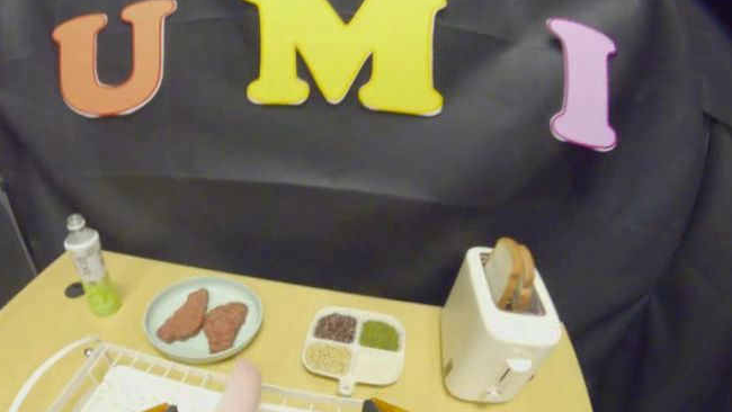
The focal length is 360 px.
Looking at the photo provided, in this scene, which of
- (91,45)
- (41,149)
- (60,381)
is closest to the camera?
(60,381)

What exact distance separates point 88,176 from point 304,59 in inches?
21.65

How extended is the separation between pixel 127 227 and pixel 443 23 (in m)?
0.821

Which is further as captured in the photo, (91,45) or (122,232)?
(122,232)

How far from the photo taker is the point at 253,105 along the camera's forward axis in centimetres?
60.0

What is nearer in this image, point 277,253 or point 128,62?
point 128,62

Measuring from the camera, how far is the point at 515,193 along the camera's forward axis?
68.3 centimetres

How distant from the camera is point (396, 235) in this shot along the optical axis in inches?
28.19

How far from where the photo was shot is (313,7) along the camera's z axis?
20.76 inches

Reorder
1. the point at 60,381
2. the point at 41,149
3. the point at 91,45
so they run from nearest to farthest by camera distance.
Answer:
the point at 60,381 → the point at 91,45 → the point at 41,149

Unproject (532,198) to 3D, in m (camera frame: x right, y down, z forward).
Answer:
(0.344, -0.032, 0.689)

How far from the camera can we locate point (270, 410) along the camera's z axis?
0.382 metres

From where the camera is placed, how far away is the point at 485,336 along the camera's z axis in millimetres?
417

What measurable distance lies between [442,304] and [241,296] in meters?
0.450

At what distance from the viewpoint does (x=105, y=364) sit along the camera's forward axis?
0.384 metres

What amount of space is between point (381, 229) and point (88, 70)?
0.707 m

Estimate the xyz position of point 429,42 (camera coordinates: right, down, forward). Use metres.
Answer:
(0.129, -0.327, 0.562)

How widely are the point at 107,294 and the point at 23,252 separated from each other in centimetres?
54.6

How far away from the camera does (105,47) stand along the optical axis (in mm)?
514

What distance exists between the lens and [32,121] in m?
0.552

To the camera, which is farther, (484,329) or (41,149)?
(41,149)

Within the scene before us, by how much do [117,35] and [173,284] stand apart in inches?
22.93

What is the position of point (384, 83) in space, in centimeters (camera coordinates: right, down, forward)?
(4.3, -24.1, 59.4)
